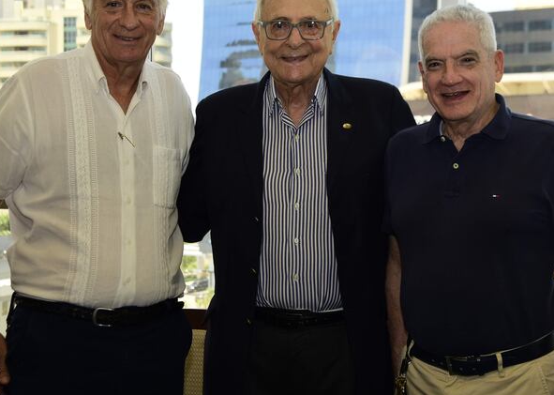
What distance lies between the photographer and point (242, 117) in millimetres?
2260

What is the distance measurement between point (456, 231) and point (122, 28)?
3.67 feet

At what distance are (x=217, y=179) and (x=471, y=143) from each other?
0.78 metres

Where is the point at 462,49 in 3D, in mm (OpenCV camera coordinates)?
(510, -407, 1923)

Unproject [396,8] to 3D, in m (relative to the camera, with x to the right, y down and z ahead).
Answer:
(0.59, -0.93, 3.47)

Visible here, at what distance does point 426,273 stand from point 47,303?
3.52 feet

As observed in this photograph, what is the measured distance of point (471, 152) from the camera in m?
1.93

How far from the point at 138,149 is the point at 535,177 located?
1.13 m

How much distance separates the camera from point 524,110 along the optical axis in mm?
3345

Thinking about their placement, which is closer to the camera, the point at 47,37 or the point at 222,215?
the point at 222,215

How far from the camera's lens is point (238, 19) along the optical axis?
3.76 m

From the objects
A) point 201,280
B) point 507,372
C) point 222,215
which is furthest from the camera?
point 201,280

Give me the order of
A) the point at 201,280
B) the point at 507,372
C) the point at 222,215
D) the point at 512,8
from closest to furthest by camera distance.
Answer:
the point at 507,372, the point at 222,215, the point at 512,8, the point at 201,280

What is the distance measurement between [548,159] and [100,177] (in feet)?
4.06

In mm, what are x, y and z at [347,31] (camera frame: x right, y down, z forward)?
(357, -843, 3567)

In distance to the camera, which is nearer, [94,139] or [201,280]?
[94,139]

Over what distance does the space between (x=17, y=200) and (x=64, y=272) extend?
263 mm

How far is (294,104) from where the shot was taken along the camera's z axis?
224cm

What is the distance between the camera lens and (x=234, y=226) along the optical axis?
2.17 m

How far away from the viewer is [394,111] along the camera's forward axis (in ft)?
7.56

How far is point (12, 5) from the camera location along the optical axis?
164 inches

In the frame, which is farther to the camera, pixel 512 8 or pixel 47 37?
pixel 47 37

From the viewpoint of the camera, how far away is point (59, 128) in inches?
80.1
